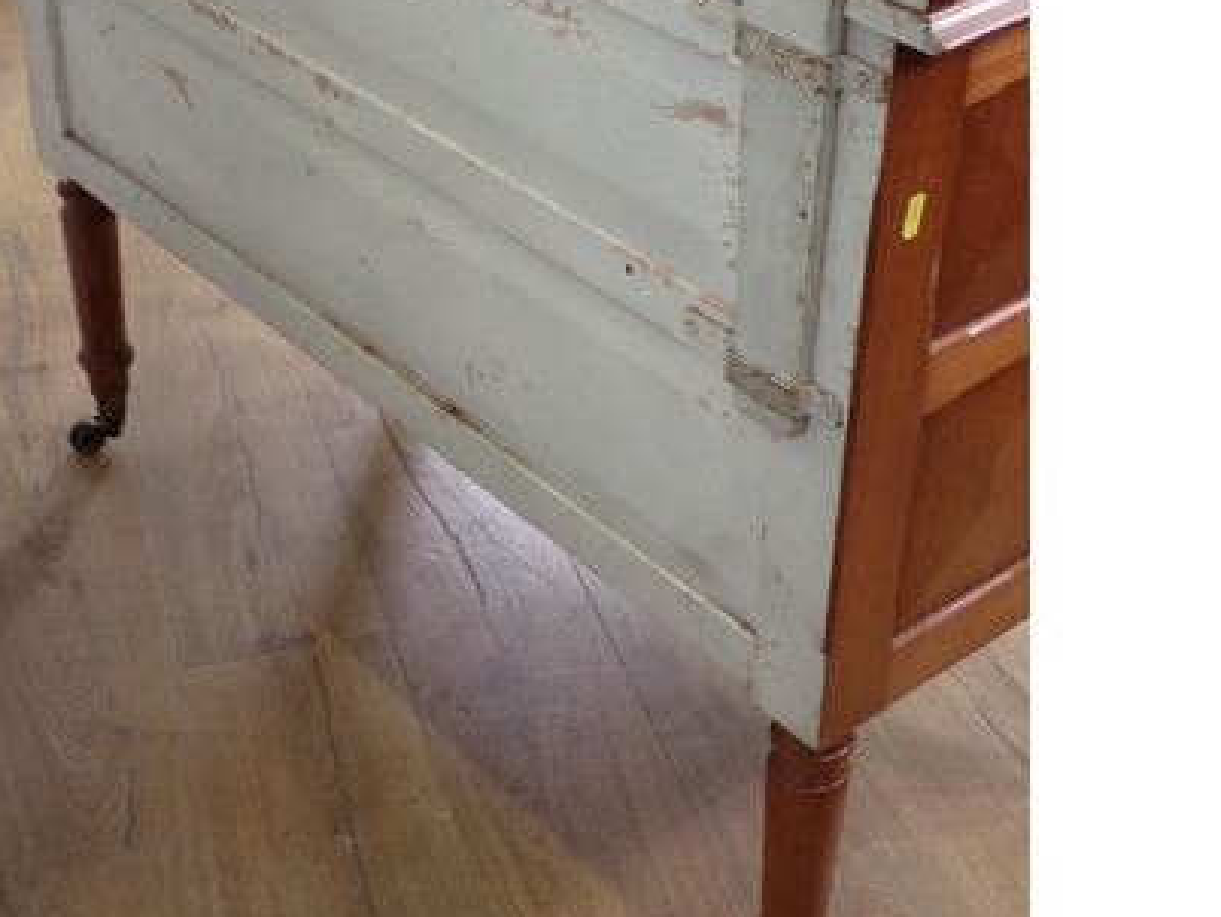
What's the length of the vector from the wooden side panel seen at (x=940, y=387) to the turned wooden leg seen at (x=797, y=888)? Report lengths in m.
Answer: about 0.46 m
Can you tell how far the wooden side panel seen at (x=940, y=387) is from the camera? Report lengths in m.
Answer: about 1.95 m
